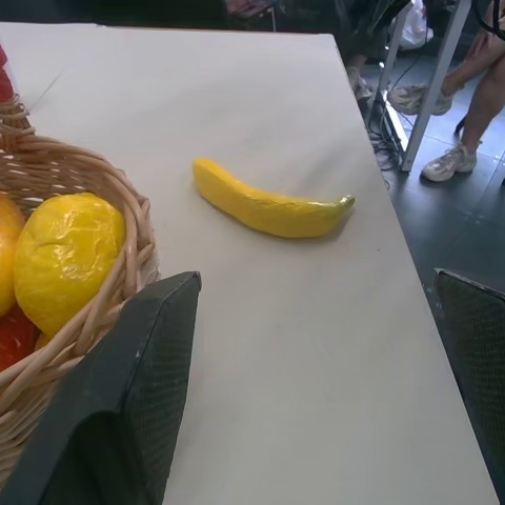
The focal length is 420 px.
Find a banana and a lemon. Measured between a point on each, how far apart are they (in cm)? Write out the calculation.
Banana: at (265, 205), depth ≈ 32.4 cm
Lemon: at (65, 259), depth ≈ 18.7 cm
Offset in the image plane ≈ 9.7 cm
Depth offset = 32.4 - 18.7 = 13.7 cm
Straight-line distance = √(offset in the image plane² + depth offset²) = √(9.7² + 13.7²) = 16.8 cm
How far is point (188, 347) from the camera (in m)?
0.091
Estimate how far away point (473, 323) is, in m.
0.085
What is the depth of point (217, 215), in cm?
34.2
